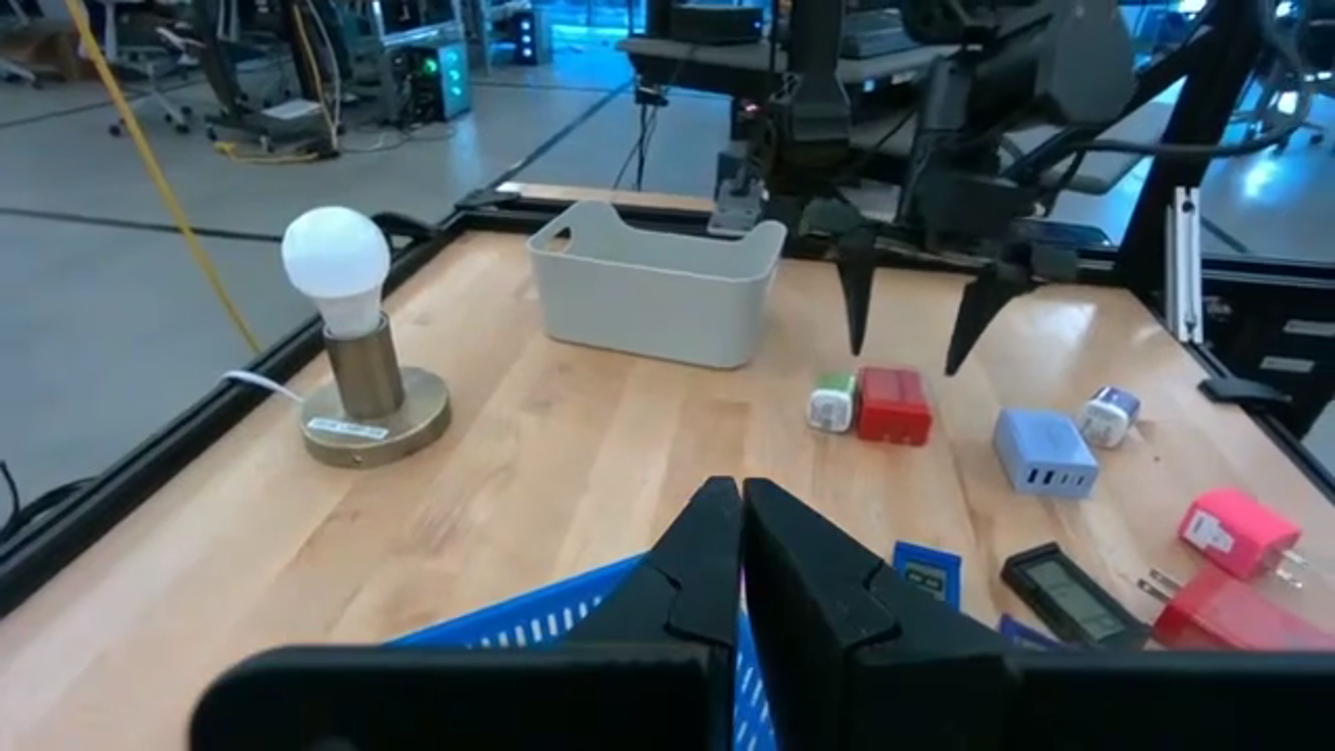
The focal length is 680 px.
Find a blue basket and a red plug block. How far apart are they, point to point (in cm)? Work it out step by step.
Blue basket: pixel (530, 618), depth ≈ 28.5 cm
Red plug block: pixel (891, 399), depth ≈ 46.4 cm
Offset across the image ≈ 22.8 cm
Depth offset = 46.4 - 28.5 = 17.9 cm
Straight-line distance = √(offset across the image² + depth offset²) = √(22.8² + 17.9²) = 29.0 cm
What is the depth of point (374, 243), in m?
0.401
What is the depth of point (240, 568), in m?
0.363
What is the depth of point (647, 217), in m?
0.792
